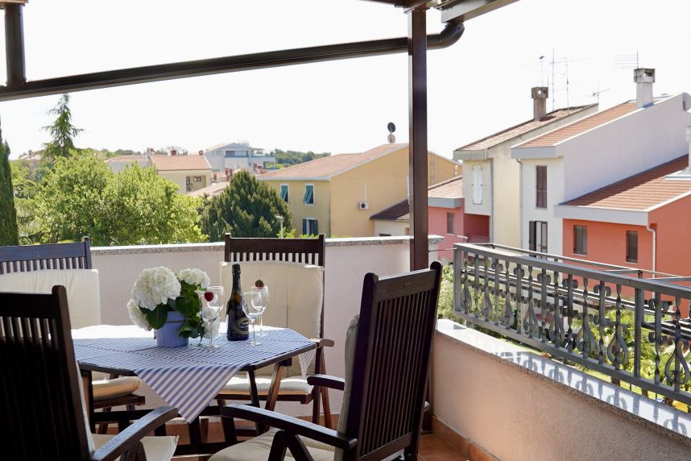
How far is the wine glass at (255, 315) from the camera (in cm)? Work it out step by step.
Endpoints: (253, 285), (253, 344)
True size: about 22.8 cm
Size in the image = 344 - 285 = 59 px
Focal length: about 950 px
Distance = focal length * true size / size in the image = 950 * 22.8 / 59 = 367.1 cm
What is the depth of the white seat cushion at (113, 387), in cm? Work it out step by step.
Endpoints: (92, 390), (141, 383)
True size: about 22.3 cm
Size in the image = sqrt((141 - 92)^2 + (390 - 383)^2) = 49 px
Distance = focal length * true size / size in the image = 950 * 22.3 / 49 = 432.3 cm
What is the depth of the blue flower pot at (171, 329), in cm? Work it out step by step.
Endpoints: (171, 311), (171, 347)
True size: about 13.7 cm
Size in the image = 347 - 311 = 36 px
Distance = focal length * true size / size in the image = 950 * 13.7 / 36 = 361.5 cm
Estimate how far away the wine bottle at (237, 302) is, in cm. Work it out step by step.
Endpoints: (238, 263), (237, 341)
True size: about 30.5 cm
Size in the image = sqrt((238 - 237)^2 + (341 - 263)^2) = 78 px
Distance = focal length * true size / size in the image = 950 * 30.5 / 78 = 371.5 cm
